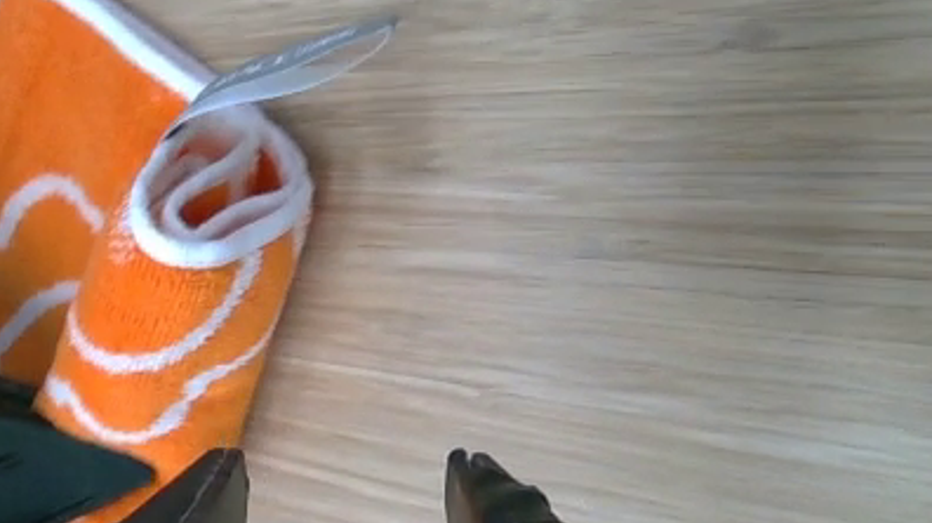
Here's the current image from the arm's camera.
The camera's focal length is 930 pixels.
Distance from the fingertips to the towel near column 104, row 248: 4.1 inches.
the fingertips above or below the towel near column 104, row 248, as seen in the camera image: Below.
